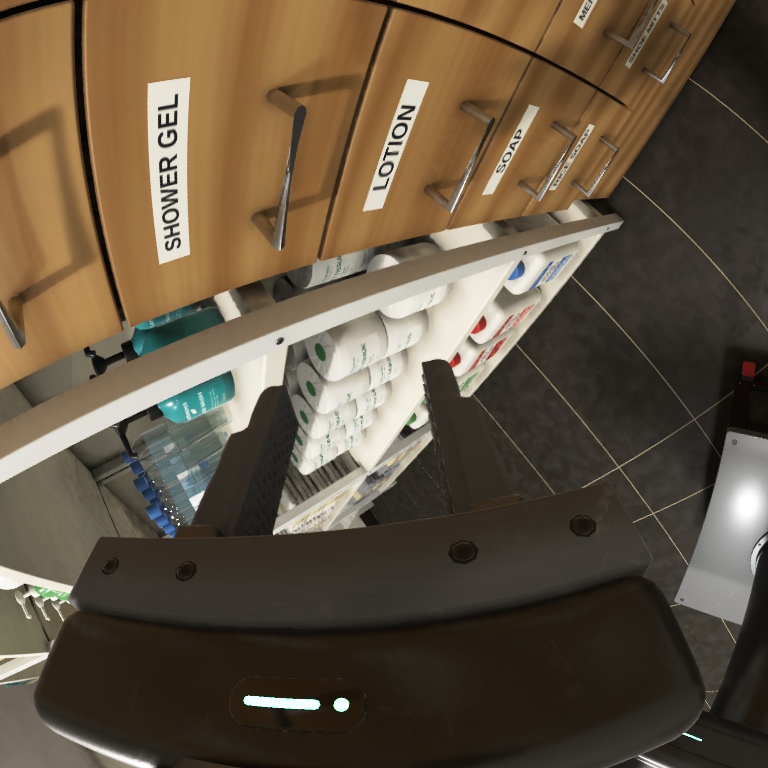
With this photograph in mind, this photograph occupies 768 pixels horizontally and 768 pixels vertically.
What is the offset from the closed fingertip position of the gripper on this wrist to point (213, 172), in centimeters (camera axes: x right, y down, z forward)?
(-8.9, -12.8, 4.2)

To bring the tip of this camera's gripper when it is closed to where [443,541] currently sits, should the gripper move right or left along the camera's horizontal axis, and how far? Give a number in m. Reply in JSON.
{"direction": "right", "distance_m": 0.020}

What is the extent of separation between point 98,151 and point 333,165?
0.160m

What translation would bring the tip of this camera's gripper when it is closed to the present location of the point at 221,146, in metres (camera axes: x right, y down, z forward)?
(-0.082, -0.139, 0.030)

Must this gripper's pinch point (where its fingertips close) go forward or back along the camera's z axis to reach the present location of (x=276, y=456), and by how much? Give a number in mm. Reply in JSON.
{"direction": "back", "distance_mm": 29}

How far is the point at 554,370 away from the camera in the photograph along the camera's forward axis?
1110 mm

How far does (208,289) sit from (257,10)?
19.6 centimetres

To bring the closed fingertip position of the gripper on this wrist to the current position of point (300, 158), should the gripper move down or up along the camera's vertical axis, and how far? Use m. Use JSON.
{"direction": "up", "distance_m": 0.152}

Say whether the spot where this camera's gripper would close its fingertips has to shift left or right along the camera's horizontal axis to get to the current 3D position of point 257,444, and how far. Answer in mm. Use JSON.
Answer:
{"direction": "left", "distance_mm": 29}

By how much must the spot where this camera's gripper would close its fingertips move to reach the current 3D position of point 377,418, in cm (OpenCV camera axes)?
(-0.6, 8.3, 84.8)

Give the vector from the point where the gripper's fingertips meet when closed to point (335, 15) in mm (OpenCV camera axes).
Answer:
(-16, -205, -5)

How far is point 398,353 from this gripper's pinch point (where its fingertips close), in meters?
0.632

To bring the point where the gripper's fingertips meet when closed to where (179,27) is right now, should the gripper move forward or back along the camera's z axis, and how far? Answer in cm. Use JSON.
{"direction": "back", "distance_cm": 4.3}

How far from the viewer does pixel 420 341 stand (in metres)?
0.756

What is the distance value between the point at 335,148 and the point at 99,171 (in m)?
0.154

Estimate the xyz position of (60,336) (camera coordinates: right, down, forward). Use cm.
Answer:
(-21.3, -3.1, 20.0)

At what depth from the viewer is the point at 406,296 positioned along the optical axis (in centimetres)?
40.1

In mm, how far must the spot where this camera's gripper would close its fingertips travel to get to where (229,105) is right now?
170

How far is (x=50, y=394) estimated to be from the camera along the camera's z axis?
63.5cm

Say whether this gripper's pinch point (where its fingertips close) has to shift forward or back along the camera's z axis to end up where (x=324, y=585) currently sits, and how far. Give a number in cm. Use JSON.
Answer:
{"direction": "back", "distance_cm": 9.7}
